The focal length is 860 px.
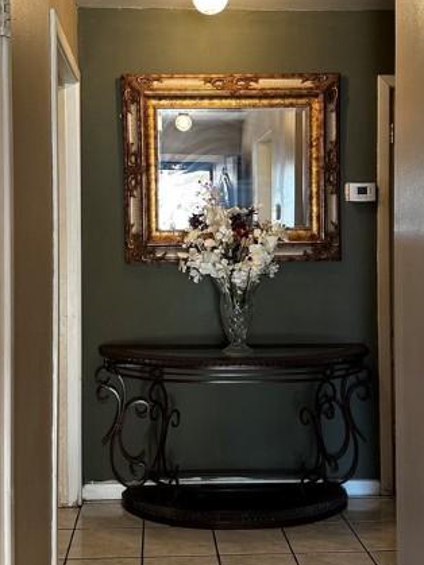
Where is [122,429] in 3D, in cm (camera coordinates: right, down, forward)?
(-44, 72, 424)

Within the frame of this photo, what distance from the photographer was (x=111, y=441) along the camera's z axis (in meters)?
4.11

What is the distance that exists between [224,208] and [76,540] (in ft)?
5.44

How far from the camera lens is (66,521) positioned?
3.94 meters

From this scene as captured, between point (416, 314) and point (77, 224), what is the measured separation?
1864 mm

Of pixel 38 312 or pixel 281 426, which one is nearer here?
pixel 38 312

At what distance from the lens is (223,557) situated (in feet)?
11.5

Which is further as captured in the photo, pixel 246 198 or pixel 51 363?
pixel 246 198

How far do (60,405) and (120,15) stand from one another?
1.92 m

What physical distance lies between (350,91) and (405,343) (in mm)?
1711

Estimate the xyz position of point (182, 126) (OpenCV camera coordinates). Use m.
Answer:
(-0.14, -0.77, 4.20)

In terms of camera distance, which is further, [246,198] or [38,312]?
[246,198]

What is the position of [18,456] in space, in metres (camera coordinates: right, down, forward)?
(-0.52, 0.47, 2.32)

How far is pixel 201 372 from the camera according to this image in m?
3.74

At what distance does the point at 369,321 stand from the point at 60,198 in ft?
5.38

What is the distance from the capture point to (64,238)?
13.5 ft

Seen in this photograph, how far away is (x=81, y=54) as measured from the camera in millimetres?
4182

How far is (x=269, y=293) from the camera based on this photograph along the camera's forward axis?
4291mm

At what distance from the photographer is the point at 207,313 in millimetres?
4270

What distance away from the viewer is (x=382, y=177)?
4.26 m

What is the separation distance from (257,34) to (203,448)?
208 centimetres
